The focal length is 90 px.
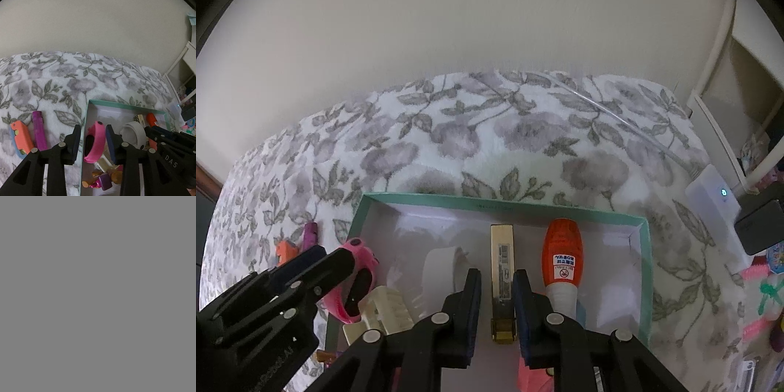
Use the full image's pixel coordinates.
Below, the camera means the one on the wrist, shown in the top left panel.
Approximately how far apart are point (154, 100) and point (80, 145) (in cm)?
26.7

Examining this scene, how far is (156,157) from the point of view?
55mm

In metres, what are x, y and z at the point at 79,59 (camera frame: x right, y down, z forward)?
(-0.058, -0.129, 0.281)

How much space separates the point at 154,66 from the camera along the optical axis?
15.66 inches

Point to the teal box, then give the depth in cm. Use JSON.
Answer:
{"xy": [124, 106], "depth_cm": 19.2}

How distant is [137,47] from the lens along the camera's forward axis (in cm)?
31.8

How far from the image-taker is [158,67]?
408 millimetres

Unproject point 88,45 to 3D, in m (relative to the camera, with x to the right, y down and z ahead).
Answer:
(-0.033, -0.196, 0.303)

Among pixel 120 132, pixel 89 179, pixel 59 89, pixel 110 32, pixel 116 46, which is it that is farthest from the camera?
pixel 116 46

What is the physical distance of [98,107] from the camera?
0.192 m

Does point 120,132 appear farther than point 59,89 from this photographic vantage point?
No

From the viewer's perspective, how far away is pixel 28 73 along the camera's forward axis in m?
0.205

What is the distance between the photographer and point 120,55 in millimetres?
345

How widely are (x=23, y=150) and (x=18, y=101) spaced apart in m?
0.115

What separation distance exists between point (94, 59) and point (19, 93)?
0.829ft

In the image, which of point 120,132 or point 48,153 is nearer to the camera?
point 48,153

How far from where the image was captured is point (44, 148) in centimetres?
12.3

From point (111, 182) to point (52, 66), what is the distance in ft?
0.979
